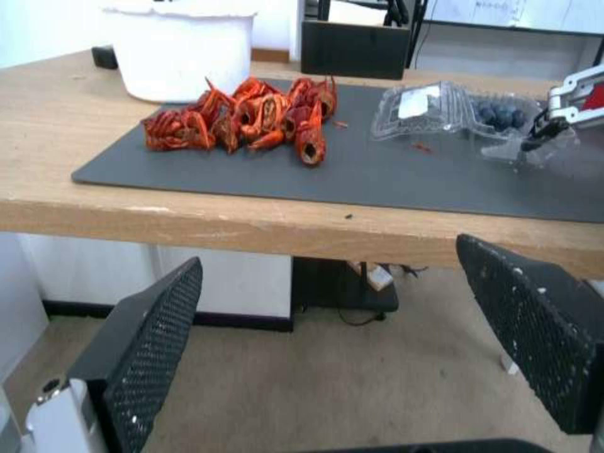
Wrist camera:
Question: If you stretched a string from pixel (587, 38) straight to pixel (511, 214), how long would it be? Tell me briefly.
Answer: In the real scene, pixel (587, 38) and pixel (511, 214) are separated by 128.0 inches, point to point.

Question: Which is the more distant of pixel (587, 38) and pixel (217, 105)? Tell me briefly.
Answer: Of pixel (587, 38) and pixel (217, 105), the one farther from the camera is pixel (587, 38).

Question: What distance is pixel (556, 254) from the camera at? Tell me briefly.
Answer: In this image, the depth of pixel (556, 254) is roughly 10.3 inches.

Question: What's the distance from my viewpoint to pixel (34, 138)? Tell me briefly.
Answer: The z-distance from the camera to pixel (34, 138) is 12.8 inches.

Question: What's the difference between how far pixel (90, 37) is and how far pixel (511, 214) is from the camera? Tell me briefly.
Answer: The distance from the camera to pixel (90, 37) exceeds that to pixel (511, 214) by 19.5 inches.

